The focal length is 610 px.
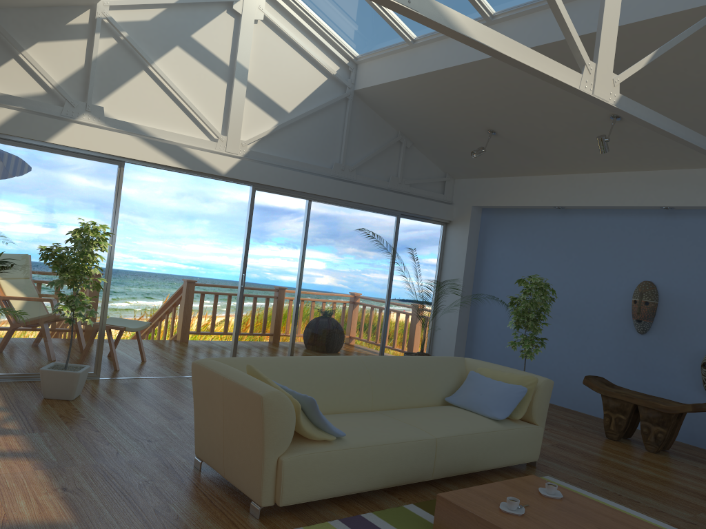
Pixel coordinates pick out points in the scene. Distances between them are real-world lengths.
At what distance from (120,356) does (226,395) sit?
12.6 feet

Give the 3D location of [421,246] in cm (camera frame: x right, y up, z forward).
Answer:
(88, 23, 788)

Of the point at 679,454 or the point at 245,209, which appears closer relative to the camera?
the point at 679,454

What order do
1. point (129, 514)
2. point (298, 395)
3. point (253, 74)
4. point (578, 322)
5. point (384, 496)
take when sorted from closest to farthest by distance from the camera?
point (129, 514) < point (298, 395) < point (384, 496) < point (253, 74) < point (578, 322)

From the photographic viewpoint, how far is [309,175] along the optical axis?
21.7 feet

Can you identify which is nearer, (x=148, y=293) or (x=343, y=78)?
(x=343, y=78)

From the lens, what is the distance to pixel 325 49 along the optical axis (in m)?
6.73

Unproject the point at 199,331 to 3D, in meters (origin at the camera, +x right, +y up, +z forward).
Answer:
(-2.06, -0.90, 8.22)

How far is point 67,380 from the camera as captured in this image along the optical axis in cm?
466

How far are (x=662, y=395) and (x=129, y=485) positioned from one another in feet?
16.3

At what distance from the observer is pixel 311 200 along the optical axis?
22.0ft

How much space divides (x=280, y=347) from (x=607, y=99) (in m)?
4.51

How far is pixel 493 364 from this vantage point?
4771 millimetres

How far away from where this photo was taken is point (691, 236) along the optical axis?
19.1ft

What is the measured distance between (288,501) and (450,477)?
53.0 inches

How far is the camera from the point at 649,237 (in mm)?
6151

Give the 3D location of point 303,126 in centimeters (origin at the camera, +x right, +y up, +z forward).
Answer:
(-53, 150, 663)

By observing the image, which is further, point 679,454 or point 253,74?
point 253,74

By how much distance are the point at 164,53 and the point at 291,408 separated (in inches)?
157

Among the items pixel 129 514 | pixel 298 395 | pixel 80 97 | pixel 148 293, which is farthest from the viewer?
pixel 148 293

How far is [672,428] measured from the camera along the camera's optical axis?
17.0ft

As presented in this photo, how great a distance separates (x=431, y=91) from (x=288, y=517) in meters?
4.57

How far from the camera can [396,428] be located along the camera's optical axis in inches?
145
